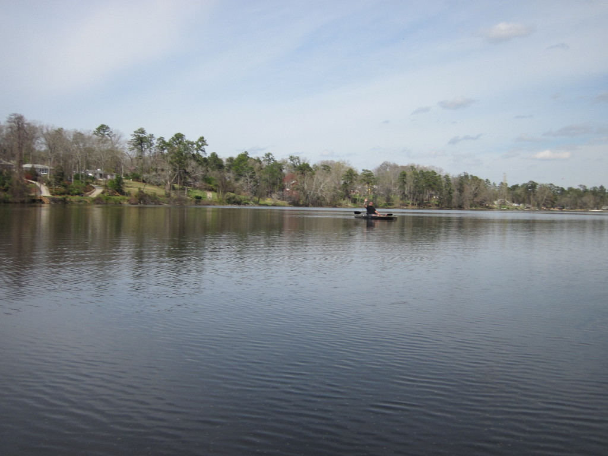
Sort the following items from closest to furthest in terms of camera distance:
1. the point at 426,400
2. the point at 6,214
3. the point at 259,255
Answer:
the point at 426,400 < the point at 259,255 < the point at 6,214

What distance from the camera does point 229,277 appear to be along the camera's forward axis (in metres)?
17.7

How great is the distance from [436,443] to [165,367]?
4979 millimetres

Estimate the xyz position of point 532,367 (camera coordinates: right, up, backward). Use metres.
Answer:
(4.53, -2.76, -9.06)

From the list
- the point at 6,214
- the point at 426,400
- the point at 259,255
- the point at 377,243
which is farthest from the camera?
the point at 6,214

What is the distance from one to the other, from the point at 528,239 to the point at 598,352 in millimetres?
30875

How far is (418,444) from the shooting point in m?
6.14

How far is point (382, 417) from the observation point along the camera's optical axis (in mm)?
6832

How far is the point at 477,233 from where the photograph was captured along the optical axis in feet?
146

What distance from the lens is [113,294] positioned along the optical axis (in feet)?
47.5

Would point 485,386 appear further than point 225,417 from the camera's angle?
Yes

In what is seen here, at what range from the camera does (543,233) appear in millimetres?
46562

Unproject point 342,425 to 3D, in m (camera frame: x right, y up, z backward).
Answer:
(0.55, -2.83, -6.57)

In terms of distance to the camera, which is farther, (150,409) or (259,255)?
(259,255)

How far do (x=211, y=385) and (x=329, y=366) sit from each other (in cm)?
232

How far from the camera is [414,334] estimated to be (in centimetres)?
1108

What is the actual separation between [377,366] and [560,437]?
3.33 meters

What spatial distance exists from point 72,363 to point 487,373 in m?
7.89

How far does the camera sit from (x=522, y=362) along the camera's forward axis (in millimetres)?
9312

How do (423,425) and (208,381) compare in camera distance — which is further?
(208,381)

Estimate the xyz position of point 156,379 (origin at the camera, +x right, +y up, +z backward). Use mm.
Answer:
(-2584, -2647, -8016)

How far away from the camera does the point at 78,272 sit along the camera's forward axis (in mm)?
17812

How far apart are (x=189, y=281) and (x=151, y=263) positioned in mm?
4604
